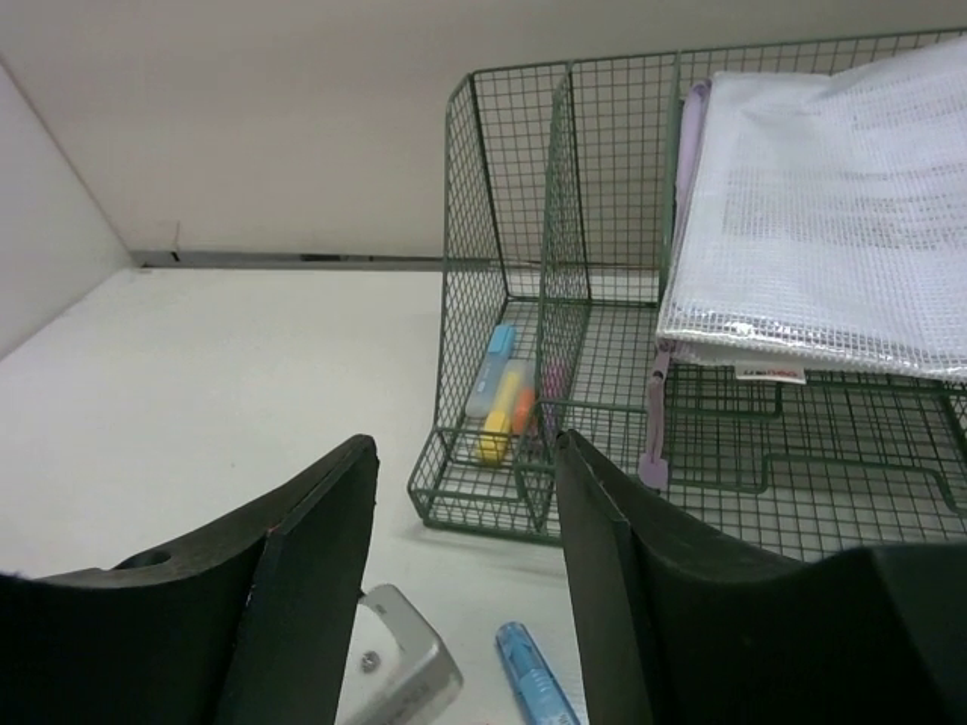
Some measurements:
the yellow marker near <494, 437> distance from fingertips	33.3 centimetres.
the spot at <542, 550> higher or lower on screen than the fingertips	Lower.
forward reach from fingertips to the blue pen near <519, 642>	2.7 centimetres.
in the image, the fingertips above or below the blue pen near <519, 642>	Above.
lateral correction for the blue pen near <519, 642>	Right: 2.6 centimetres.
